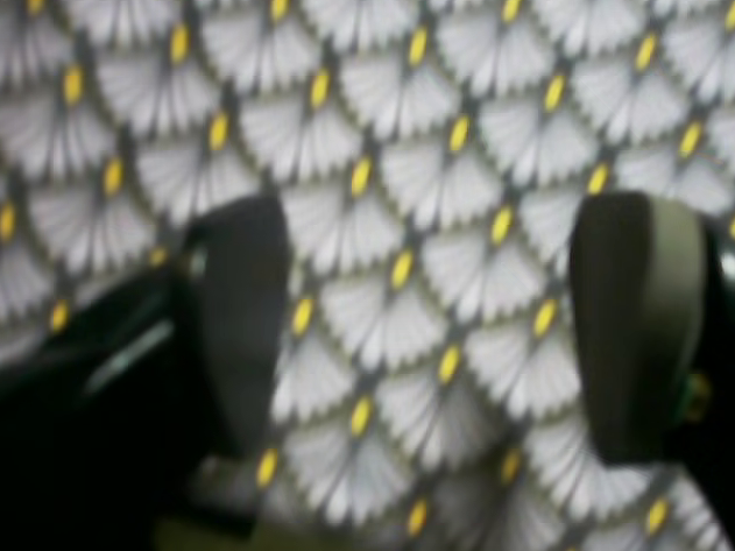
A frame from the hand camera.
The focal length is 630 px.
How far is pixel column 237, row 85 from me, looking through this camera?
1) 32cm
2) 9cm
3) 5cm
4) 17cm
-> 4)
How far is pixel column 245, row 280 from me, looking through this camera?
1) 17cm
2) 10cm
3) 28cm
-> 2)
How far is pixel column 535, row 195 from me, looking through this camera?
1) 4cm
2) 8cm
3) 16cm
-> 3)
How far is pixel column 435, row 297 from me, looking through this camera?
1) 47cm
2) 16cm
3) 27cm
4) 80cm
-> 2)
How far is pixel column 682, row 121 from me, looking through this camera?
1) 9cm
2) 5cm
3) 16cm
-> 3)
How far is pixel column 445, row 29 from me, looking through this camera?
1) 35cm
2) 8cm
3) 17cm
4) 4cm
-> 3)
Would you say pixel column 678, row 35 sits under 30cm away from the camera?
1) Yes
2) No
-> 1)
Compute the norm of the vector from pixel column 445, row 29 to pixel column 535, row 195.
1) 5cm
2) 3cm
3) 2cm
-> 1)
